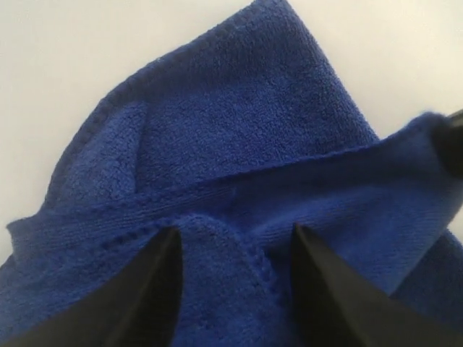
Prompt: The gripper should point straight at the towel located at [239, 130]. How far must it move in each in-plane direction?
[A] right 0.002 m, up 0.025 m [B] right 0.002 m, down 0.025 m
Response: [A] right 0.002 m, up 0.025 m

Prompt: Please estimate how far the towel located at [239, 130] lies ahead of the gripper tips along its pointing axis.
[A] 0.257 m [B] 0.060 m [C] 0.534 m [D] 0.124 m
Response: [B] 0.060 m

